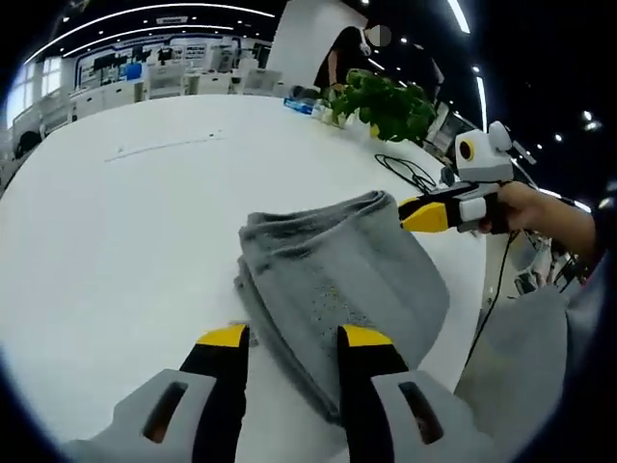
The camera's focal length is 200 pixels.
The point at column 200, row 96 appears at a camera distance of 65.1 cm.
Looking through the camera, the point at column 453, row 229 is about 42.7 cm away.
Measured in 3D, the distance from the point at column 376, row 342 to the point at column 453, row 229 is 49.4 cm.
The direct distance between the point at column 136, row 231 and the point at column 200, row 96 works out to 80.7 cm.
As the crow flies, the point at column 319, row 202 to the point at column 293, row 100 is 72.3 cm.
